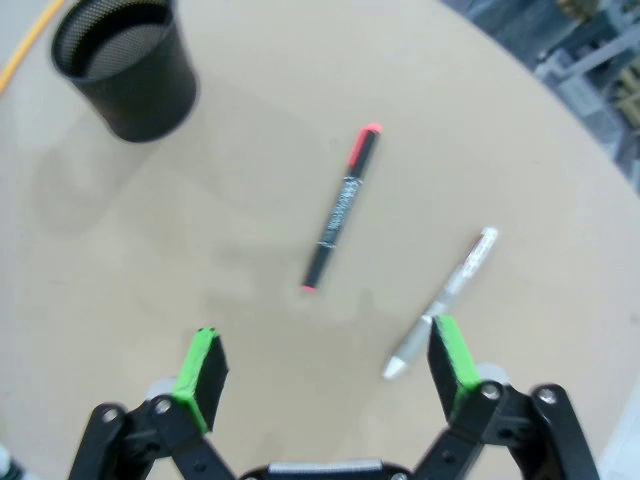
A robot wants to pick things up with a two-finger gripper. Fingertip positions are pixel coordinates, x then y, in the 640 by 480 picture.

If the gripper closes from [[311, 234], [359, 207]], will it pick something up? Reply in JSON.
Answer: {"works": false, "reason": "slips"}

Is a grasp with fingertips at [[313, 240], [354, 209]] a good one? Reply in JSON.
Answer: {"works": false, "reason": "slips"}

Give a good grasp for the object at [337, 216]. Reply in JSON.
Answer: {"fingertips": [[321, 196], [363, 214]]}

